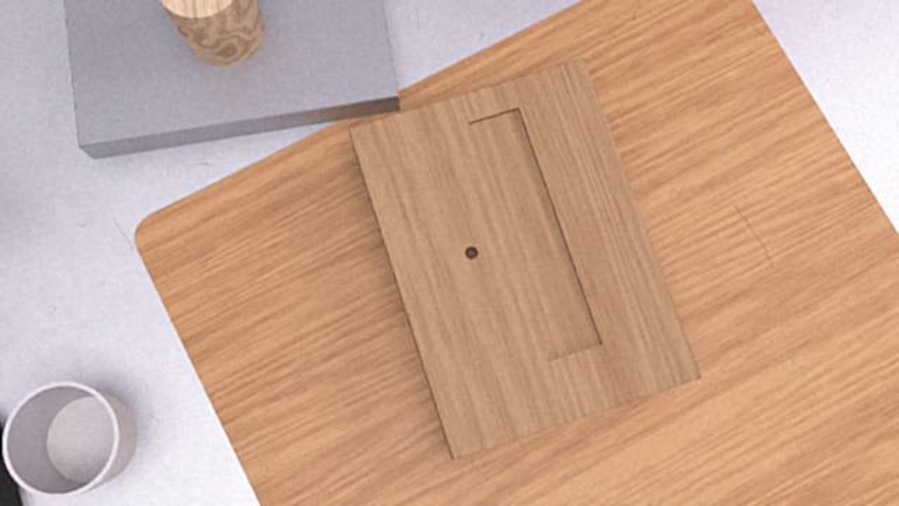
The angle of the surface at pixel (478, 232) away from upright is 90 deg.
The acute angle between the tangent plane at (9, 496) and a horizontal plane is 34 deg.
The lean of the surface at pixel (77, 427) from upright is 90 deg.
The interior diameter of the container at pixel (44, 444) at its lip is 3.7 cm.
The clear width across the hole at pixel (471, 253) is 0.5 cm.
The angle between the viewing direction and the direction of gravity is 11 deg.
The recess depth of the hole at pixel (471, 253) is 0.8 cm.
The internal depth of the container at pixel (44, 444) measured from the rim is 2.9 cm.
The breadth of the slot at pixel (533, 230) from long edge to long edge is 2.0 cm.
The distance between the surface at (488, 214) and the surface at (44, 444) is 18.7 cm.
